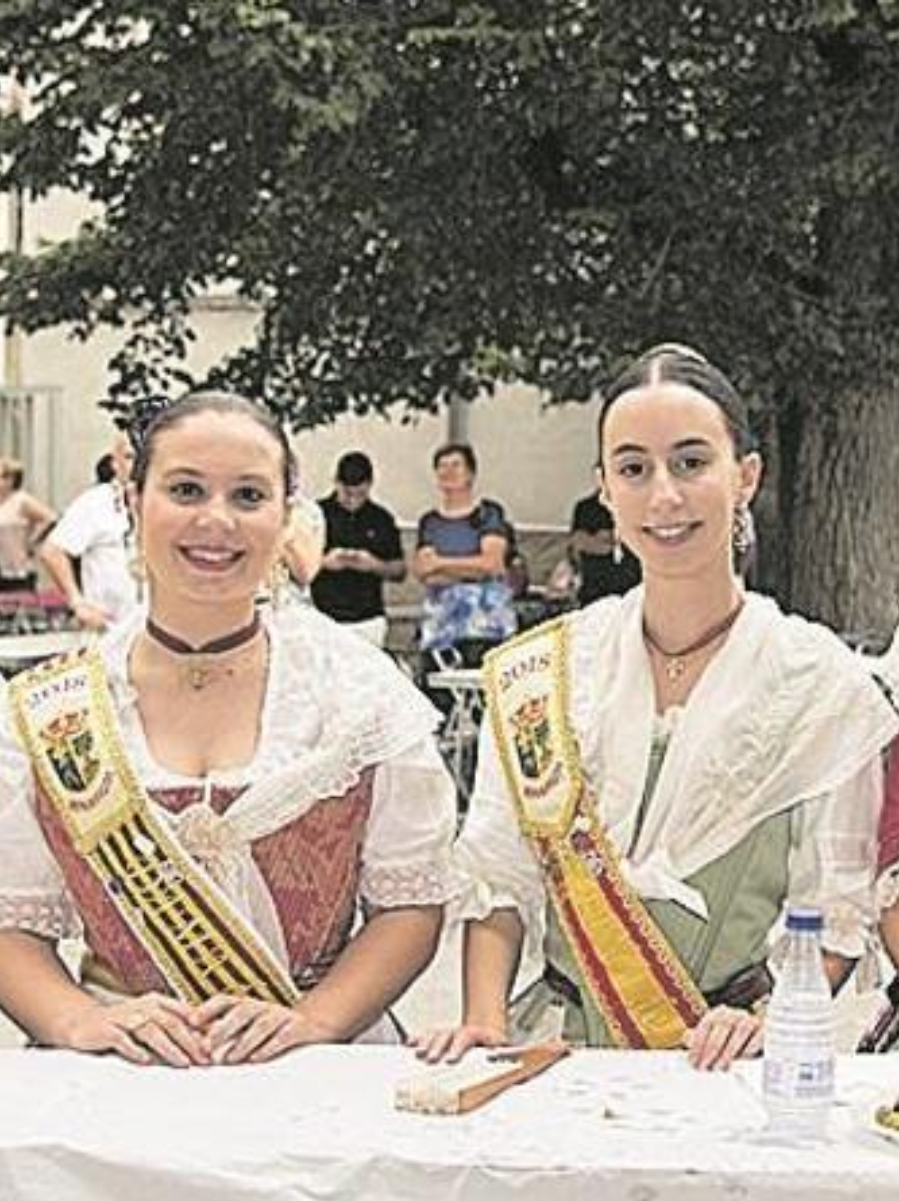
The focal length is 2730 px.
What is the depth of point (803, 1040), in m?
2.715
